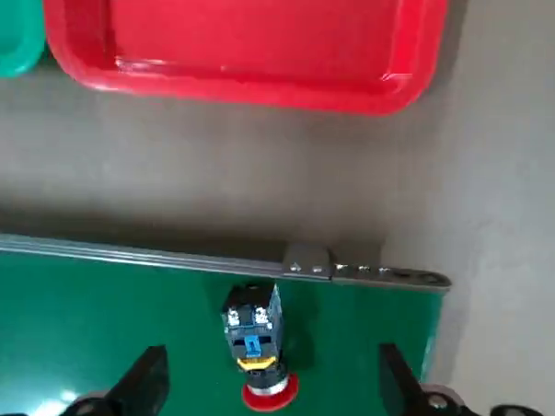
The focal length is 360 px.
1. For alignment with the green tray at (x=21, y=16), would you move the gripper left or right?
left
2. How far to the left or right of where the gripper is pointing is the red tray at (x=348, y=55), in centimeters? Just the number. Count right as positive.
+4.7
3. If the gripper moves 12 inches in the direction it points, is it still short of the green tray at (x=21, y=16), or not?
No.
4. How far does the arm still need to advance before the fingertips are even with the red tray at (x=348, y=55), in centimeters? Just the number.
12.4
